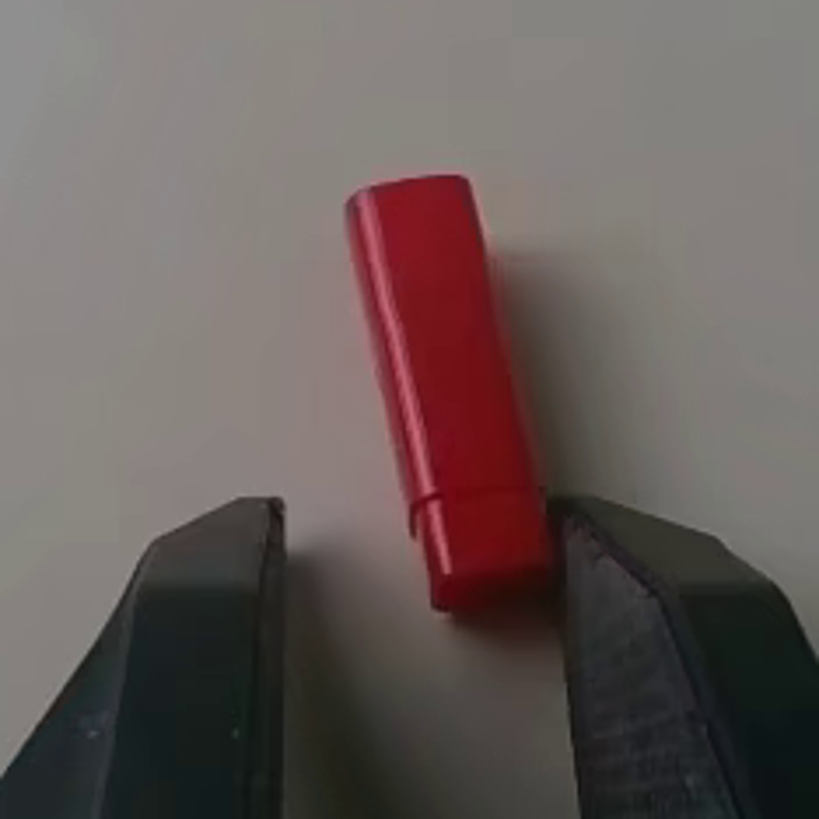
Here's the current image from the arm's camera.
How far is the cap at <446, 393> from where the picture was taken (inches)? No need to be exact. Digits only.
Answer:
4
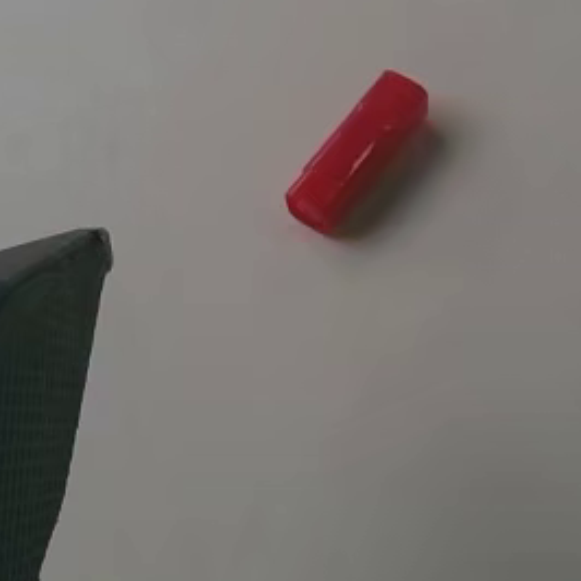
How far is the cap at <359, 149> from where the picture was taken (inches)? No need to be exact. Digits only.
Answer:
6
